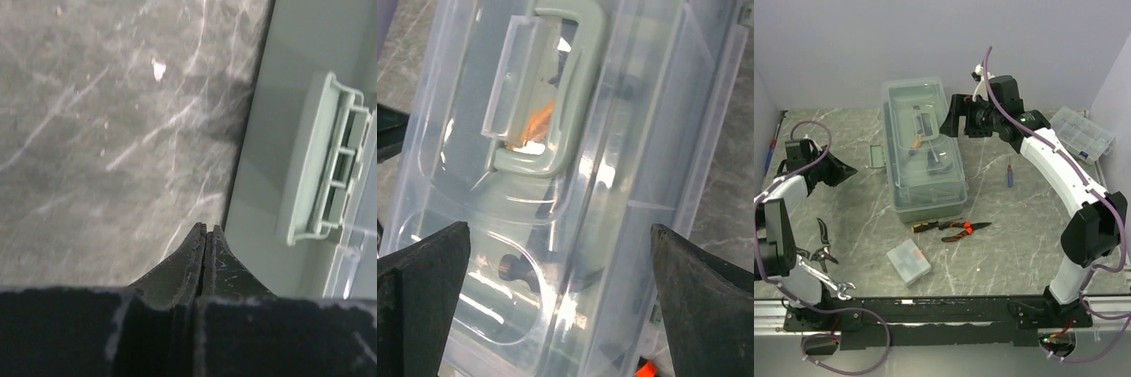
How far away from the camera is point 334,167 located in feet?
0.634

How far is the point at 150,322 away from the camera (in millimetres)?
43

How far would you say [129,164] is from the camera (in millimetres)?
217

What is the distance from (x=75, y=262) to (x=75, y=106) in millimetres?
91

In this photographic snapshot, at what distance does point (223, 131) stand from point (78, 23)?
0.419ft

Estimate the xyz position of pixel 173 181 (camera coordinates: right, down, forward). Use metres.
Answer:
(-0.010, -0.005, 0.244)

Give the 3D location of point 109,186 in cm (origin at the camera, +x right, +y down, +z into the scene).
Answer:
(-4.7, -0.1, 21.1)

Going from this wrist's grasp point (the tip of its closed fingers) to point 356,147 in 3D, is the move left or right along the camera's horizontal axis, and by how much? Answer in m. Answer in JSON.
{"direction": "right", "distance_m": 0.088}

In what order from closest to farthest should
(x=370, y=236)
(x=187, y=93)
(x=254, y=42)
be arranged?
(x=370, y=236) < (x=187, y=93) < (x=254, y=42)

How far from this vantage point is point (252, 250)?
0.881ft

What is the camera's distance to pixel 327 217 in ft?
0.657

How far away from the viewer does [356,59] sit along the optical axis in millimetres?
201

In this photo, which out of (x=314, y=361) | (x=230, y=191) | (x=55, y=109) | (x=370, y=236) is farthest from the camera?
(x=230, y=191)

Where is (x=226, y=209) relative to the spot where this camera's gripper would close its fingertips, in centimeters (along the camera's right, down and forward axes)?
(2.4, 0.0, 14.3)

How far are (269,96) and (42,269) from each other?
7.72 inches

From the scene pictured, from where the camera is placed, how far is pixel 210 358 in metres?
0.030

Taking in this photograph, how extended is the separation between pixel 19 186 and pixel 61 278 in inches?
2.43

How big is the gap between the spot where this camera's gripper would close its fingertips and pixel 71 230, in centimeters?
9.4

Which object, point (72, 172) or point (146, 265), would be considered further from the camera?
point (146, 265)

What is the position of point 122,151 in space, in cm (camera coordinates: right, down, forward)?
(-4.0, -2.3, 21.1)

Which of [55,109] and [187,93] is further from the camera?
[187,93]

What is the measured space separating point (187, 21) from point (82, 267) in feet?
0.551

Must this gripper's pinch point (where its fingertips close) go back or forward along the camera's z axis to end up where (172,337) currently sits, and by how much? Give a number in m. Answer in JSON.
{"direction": "back", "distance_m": 0.100}

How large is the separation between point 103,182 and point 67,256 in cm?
4.8

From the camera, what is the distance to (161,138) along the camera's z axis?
0.227 meters

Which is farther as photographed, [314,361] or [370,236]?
[370,236]

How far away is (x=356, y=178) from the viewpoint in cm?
19.3
